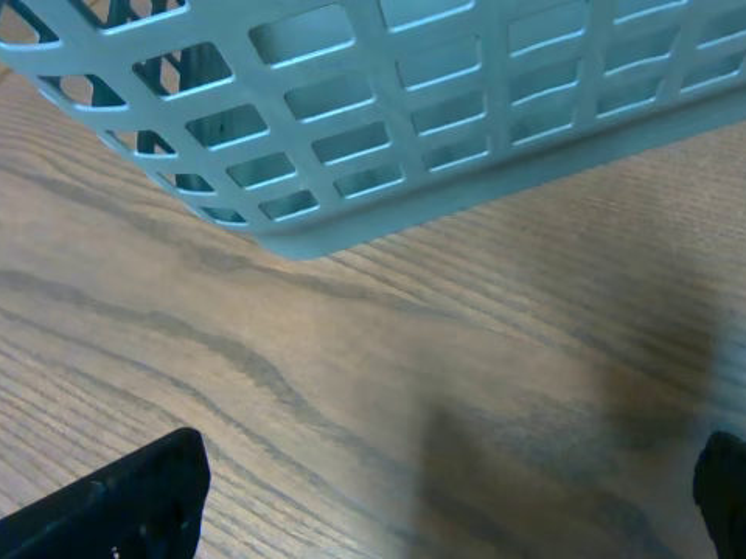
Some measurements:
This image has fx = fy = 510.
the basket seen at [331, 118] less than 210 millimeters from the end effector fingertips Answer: Yes
